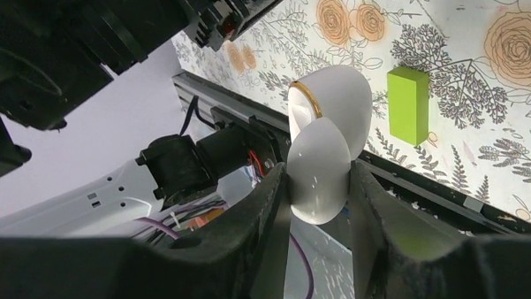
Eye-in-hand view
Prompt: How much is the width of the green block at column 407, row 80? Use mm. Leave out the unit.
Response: 27

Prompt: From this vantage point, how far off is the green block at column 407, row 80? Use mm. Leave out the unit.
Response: 244

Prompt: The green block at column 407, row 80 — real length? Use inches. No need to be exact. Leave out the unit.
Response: 2

